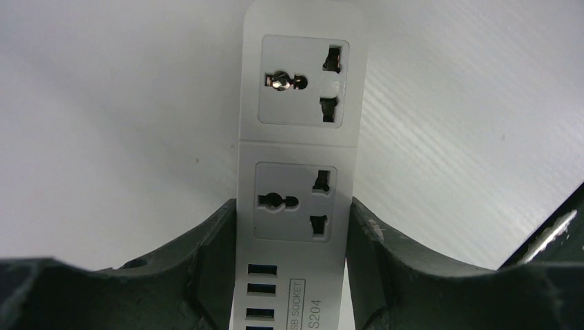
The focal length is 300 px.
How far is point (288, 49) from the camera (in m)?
0.114
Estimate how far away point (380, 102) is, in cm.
15.3
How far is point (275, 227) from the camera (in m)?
0.127
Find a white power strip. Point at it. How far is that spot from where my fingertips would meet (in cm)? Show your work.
Where the fingertips would meet: at (292, 203), depth ≈ 14.9 cm
White power strip: at (305, 37), depth ≈ 11.3 cm
Ahead = object depth - fingertip depth = 11.3 - 14.9 = -3.6 cm
Right of the fingertips ≈ 0.5 cm
Down from the fingertips ≈ -6.8 cm
Distance = sqrt(ahead^2 + right^2 + down^2) = sqrt((-3.6)^2 + 0.5^2 + (-6.8)^2) = 7.7 cm
